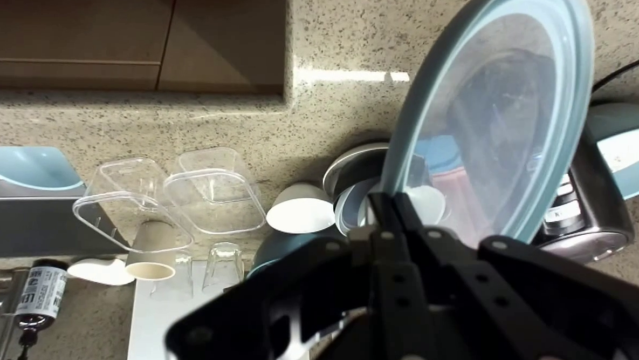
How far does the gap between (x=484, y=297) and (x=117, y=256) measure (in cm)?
96.7

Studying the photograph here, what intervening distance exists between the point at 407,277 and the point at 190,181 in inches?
24.66

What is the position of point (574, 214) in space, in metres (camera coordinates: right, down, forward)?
(0.313, 0.042, 0.487)

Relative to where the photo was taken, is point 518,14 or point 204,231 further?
point 204,231

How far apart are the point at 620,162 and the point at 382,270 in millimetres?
681

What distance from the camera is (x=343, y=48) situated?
0.474 m

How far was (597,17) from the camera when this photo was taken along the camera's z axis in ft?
1.542

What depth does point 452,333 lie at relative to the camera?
0.288 feet

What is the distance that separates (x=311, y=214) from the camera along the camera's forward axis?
69.5 centimetres

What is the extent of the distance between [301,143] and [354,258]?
0.501 metres

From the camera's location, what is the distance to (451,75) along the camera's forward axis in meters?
0.159

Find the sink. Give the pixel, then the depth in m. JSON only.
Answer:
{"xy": [32, 231], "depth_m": 0.909}

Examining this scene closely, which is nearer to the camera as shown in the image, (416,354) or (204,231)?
(416,354)

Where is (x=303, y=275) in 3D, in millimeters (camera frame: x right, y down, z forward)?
(-4, 26, 106)

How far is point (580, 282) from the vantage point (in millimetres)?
103

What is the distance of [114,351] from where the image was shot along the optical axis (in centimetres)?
90.7

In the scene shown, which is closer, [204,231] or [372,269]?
[372,269]

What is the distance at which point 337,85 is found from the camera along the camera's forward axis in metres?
0.521
